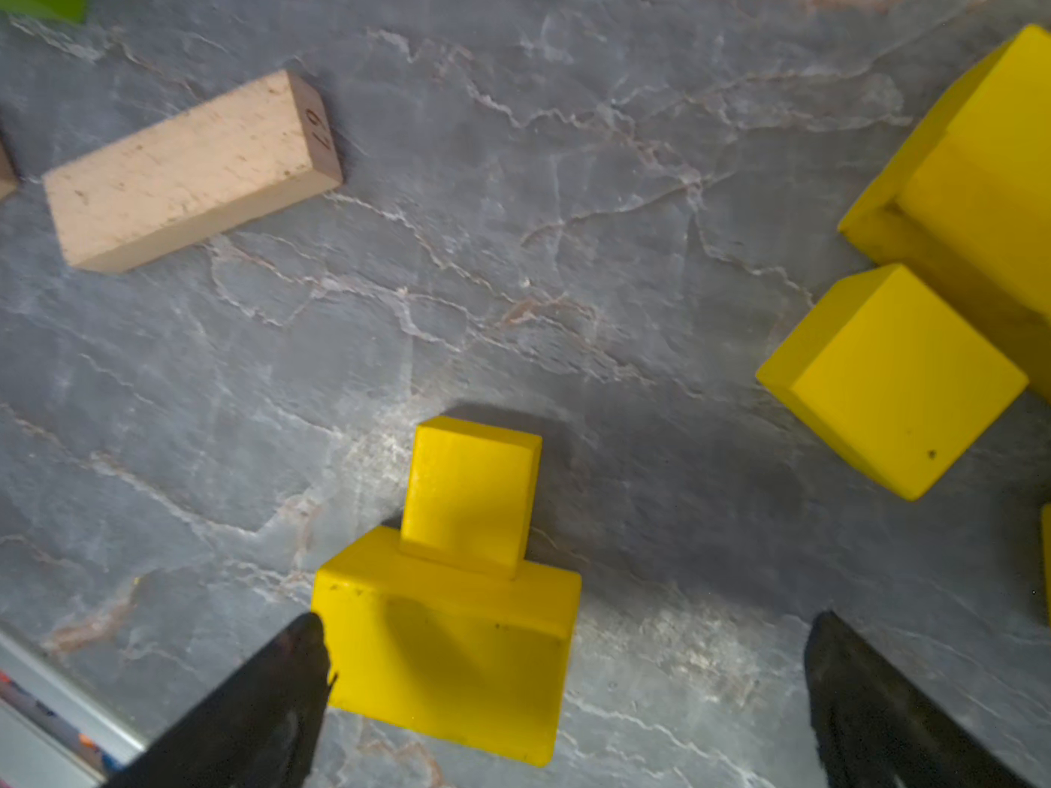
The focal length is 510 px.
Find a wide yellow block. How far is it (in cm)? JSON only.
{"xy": [446, 655], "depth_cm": 10.9}
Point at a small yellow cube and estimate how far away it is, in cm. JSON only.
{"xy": [470, 495], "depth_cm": 12.0}
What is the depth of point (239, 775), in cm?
7.6
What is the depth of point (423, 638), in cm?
11.0
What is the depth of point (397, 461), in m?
0.138
